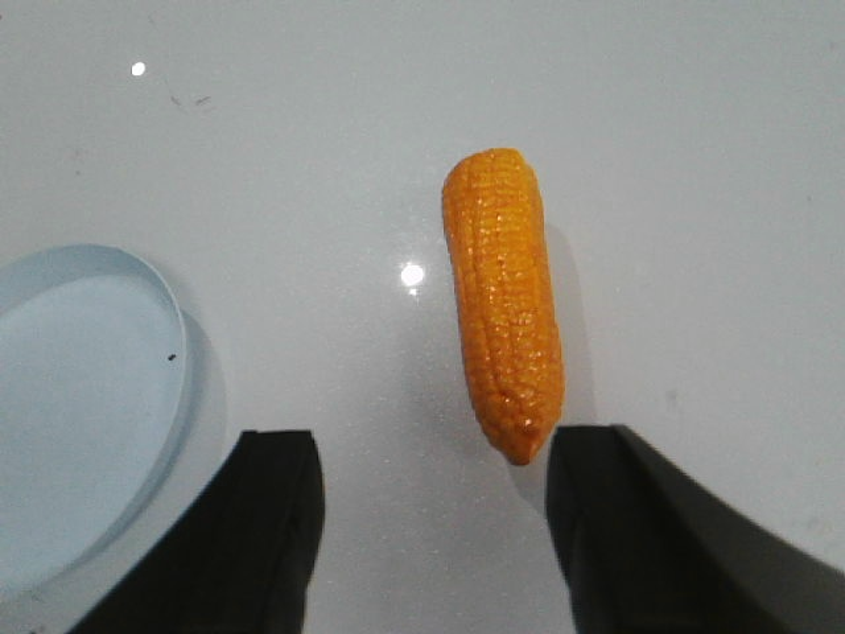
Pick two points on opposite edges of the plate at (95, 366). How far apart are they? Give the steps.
Physical size ≈ 16.1 cm
Endpoints: (95, 246), (95, 552)
Apparent size = 552 - 246 = 306 px
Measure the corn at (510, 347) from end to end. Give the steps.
Physical size ≈ 13.3 cm
Endpoints: (484, 151), (526, 463)
Apparent size = √((526 - 484)² + (463 - 151)²) = 315 px
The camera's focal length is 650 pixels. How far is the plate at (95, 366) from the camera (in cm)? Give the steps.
Distance = focal length · physical size / apparent size = 650 · 16.1 / 306 = 34.2 cm
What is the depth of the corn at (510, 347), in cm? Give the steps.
Distance = focal length · physical size / apparent size = 650 · 13.3 / 315 = 27.4 cm
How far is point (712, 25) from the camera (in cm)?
33.8
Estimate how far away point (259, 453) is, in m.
0.104
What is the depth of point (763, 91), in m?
0.313
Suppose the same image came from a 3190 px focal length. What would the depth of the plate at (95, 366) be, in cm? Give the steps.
Distance = focal length · physical size / apparent size = 3190 · 16.1 / 306 = 167.8 cm
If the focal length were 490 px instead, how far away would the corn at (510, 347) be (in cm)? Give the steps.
Distance = focal length · physical size / apparent size = 490 · 13.3 / 315 = 20.7 cm
